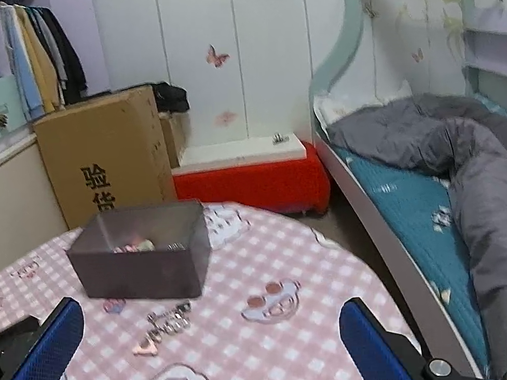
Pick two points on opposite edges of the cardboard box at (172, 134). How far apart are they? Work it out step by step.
True span ≈ 27.7 cm
Endpoints: (171, 113), (175, 168)
Span in the image = √((175 - 171)² + (168 - 113)²) = 55 px
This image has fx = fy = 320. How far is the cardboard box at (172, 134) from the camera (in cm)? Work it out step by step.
Distance from the camera = focal length · true span / span in the image = 320 · 27.7 / 55 = 161.2 cm
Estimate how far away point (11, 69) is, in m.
1.098
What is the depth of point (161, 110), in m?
1.498
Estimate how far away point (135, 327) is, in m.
0.305
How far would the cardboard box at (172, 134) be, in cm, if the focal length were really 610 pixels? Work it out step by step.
Distance from the camera = focal length · true span / span in the image = 610 · 27.7 / 55 = 307.2 cm
